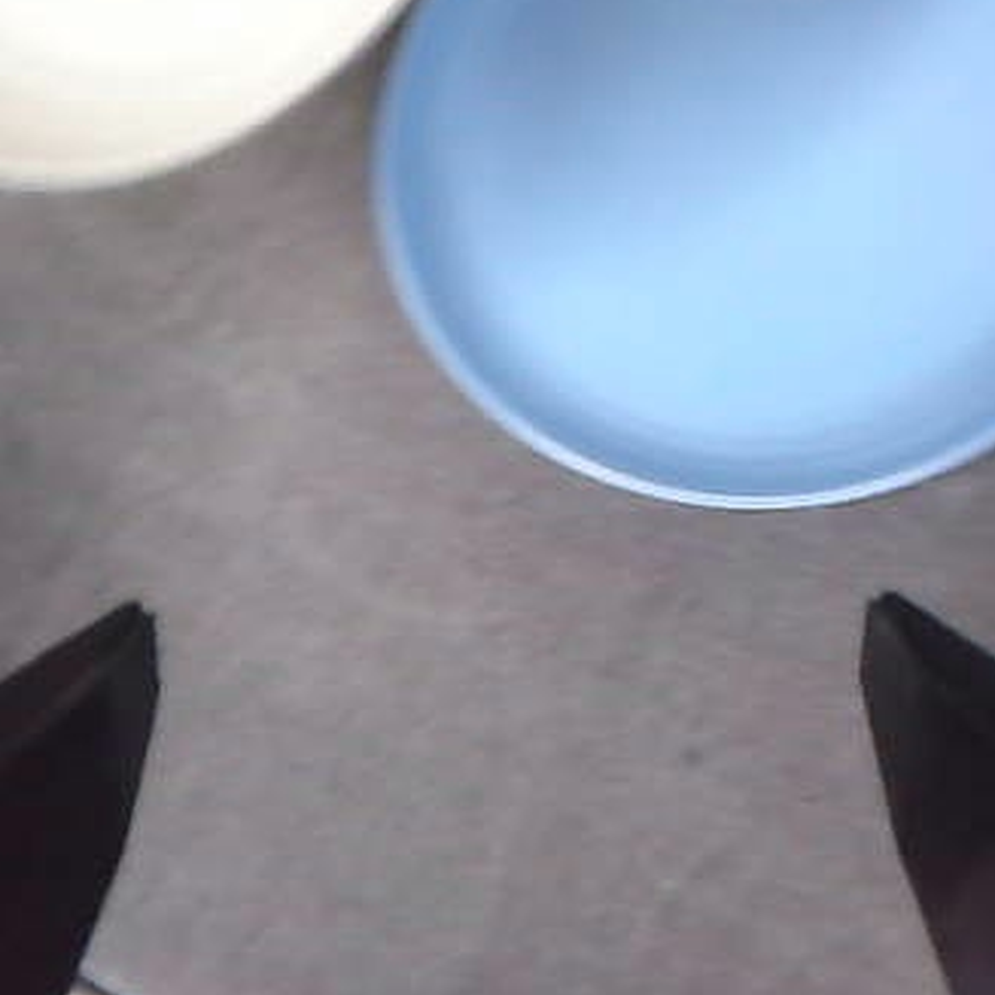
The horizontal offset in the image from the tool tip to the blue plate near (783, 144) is 7.3 cm right.
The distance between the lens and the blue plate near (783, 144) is 36.7 cm.
